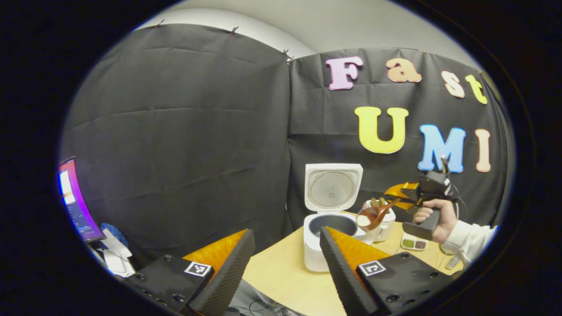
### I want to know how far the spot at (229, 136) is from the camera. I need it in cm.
Its depth is about 84.8 centimeters.

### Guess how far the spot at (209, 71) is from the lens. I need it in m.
Estimated at 0.703 meters.

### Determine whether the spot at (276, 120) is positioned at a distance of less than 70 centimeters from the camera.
No.

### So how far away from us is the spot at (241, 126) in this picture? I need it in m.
I'd estimate 0.910 meters.

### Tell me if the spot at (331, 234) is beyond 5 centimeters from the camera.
Yes.

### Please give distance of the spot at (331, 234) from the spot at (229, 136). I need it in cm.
Best guess: 83.7 centimeters.

